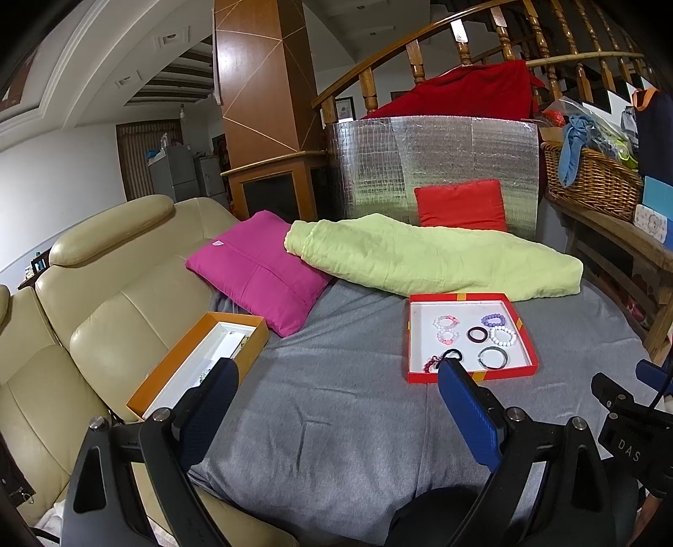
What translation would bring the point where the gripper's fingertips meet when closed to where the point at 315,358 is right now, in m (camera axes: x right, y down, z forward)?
(-0.045, 0.117, 0.413)

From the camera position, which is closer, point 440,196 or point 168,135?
point 440,196

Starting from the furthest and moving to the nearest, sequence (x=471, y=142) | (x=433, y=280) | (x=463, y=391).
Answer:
(x=471, y=142) → (x=433, y=280) → (x=463, y=391)

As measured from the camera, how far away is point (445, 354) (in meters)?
0.464

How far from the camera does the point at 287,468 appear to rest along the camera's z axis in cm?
33.8

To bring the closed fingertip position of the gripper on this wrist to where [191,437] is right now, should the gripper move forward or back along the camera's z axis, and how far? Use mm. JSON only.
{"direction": "back", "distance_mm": 63}

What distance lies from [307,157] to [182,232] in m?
0.598

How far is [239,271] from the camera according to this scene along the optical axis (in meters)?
0.668

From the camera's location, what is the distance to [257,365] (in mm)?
557

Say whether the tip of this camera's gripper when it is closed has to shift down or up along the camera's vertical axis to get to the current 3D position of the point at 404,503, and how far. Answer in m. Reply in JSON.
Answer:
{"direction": "down", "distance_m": 0.270}

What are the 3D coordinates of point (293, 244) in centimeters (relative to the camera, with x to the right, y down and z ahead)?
(-12.0, -12.4, 70.8)

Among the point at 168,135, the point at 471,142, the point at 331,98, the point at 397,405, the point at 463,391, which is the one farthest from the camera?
the point at 168,135

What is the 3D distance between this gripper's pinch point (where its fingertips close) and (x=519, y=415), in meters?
0.092

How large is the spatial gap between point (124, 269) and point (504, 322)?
1.036 metres

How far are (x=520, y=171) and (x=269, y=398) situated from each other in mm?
1292

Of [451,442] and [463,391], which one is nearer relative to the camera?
[463,391]

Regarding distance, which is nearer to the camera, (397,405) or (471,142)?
(397,405)

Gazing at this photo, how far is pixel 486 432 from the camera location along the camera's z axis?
6.6 centimetres

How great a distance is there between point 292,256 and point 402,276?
12.29 inches

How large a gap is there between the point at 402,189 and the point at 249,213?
753mm

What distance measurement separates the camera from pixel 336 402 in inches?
17.10

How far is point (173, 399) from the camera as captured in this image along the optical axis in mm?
448

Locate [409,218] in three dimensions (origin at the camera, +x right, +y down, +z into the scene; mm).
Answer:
(355, -344, 1194)

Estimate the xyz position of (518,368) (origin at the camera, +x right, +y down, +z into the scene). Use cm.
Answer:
(33.6, 14.8, 37.3)

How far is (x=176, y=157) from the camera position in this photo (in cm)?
330.8

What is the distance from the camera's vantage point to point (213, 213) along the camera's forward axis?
3.395ft

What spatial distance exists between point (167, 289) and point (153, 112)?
4793 mm
